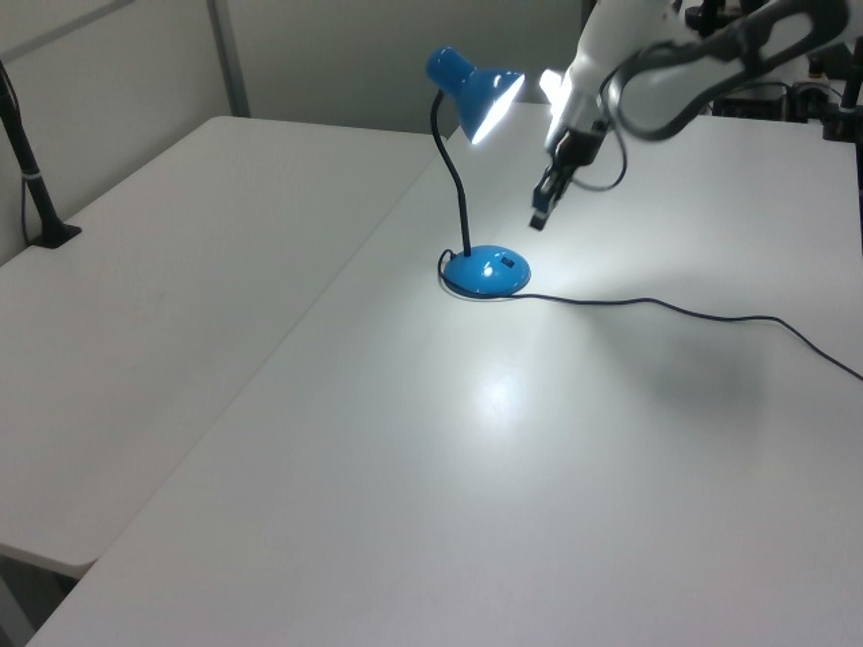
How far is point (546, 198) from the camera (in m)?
1.105
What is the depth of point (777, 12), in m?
0.834
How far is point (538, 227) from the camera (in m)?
1.187
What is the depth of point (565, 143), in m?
1.079
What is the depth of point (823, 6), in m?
0.817
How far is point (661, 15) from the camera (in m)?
0.964
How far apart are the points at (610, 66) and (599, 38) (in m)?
0.036
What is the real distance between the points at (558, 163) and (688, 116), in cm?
22.0
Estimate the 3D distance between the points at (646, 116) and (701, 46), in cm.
9.0
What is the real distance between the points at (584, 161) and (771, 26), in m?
0.305
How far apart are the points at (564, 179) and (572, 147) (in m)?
0.058
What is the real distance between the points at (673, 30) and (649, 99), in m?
0.126
